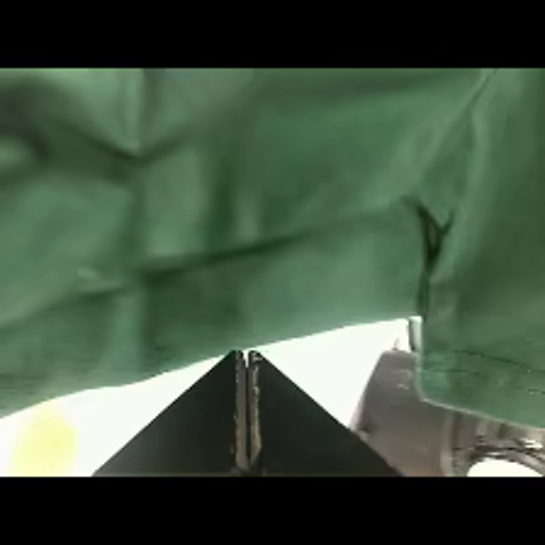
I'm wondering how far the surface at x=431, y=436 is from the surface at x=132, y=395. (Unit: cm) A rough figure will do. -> 25
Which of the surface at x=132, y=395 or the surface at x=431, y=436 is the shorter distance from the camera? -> surface at x=132, y=395
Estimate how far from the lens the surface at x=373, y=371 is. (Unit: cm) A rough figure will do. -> 47
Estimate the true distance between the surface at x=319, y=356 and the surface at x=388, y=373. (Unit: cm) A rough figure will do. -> 7
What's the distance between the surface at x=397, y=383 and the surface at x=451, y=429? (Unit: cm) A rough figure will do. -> 5
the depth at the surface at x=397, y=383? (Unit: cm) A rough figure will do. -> 45
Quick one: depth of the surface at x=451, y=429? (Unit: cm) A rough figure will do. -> 42
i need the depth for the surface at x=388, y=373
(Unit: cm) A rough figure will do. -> 46
